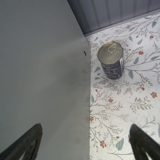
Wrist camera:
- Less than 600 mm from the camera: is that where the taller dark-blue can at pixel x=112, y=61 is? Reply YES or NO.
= YES
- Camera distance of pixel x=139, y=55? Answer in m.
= 0.319
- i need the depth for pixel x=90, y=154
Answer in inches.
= 11.0
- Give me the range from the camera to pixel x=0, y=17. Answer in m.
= 0.107
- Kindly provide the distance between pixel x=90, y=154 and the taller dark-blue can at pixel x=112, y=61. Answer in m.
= 0.271
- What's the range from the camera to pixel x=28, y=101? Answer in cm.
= 12.6
